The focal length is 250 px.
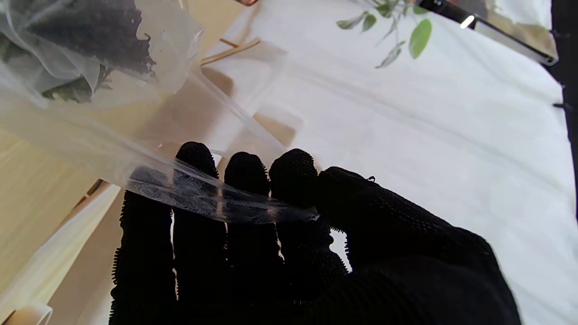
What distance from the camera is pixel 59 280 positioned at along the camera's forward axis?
1.335 ft

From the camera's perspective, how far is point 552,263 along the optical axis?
1.728 ft

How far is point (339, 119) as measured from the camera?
0.655 metres

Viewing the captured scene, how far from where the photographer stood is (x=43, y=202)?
0.352 metres

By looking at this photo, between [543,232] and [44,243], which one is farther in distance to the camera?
[543,232]

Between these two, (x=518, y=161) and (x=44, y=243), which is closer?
(x=44, y=243)

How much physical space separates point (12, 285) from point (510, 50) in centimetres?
151.2

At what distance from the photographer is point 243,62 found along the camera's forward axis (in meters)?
0.720

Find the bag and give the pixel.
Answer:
[90,58]

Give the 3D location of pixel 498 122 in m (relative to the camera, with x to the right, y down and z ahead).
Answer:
(0.651, -0.124, 0.729)

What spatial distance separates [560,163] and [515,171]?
19.1cm

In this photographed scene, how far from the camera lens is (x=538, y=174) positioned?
25.60 inches

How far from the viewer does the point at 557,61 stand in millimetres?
1011

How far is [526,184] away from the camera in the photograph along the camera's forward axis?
0.625 meters

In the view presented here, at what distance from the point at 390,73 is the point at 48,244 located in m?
0.926

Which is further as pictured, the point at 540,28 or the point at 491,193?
the point at 540,28

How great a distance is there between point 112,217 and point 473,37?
1218mm

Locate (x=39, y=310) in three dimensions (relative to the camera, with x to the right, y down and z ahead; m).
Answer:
(-0.386, 0.235, 0.386)
